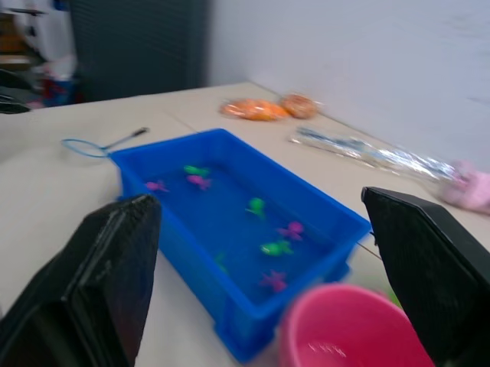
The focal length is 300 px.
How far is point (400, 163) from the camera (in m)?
0.638
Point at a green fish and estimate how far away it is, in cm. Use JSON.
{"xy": [274, 248], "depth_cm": 35.9}
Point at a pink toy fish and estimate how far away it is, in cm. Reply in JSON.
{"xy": [293, 231], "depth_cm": 39.4}
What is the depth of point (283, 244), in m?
0.372
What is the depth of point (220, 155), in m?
0.490
